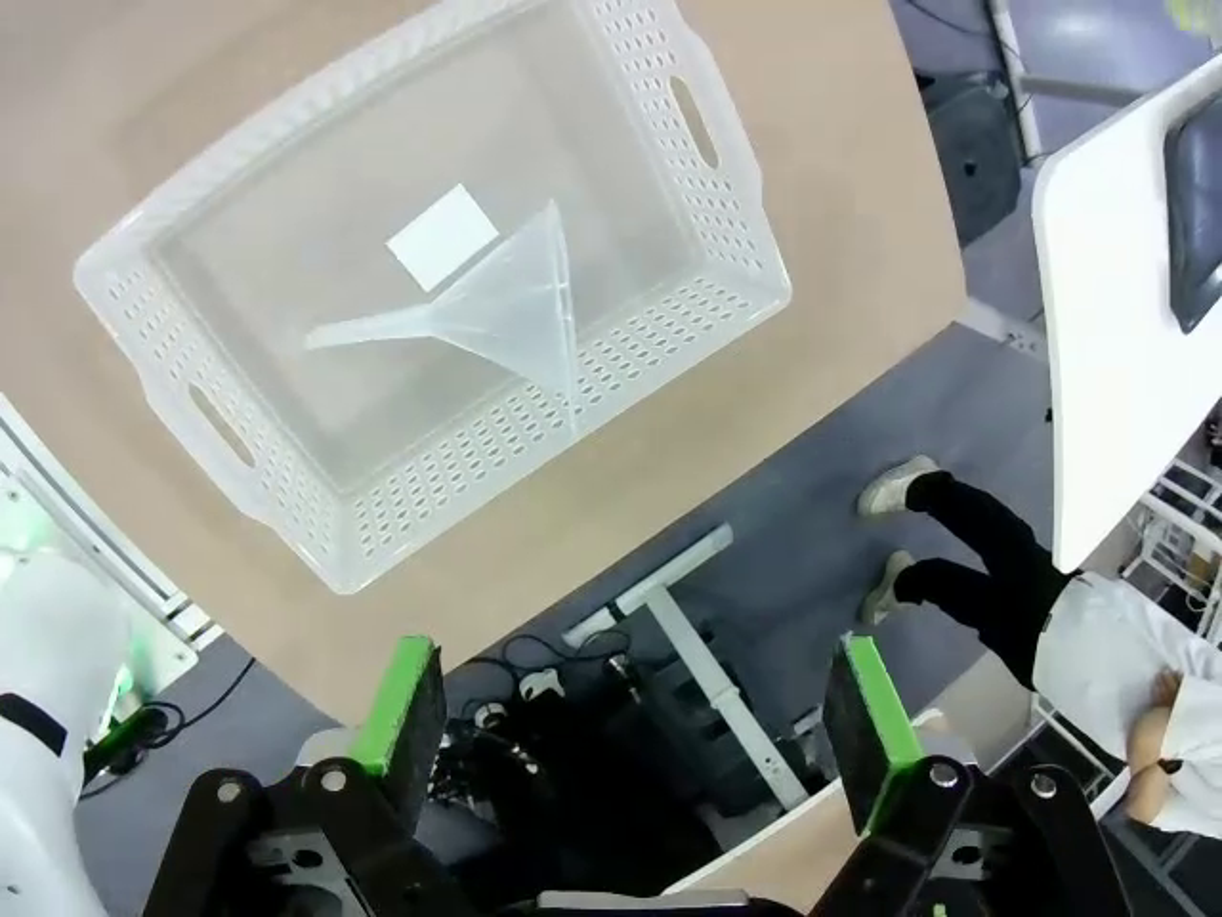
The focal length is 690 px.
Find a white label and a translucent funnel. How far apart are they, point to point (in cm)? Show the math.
White label: pixel (451, 230), depth ≈ 34.9 cm
Translucent funnel: pixel (506, 310), depth ≈ 36.4 cm
Gap in the image plane ≈ 5.1 cm
Depth gap = 36.4 − 34.9 = 1.5 cm
Distance = √(gap in the image plane² + depth gap²) = √(5.1² + 1.5²) = 5.3 cm
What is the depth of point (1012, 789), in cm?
8.5
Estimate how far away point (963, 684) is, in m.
2.69
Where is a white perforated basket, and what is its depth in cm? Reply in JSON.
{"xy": [354, 516], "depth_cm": 37.6}
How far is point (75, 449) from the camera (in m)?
0.31
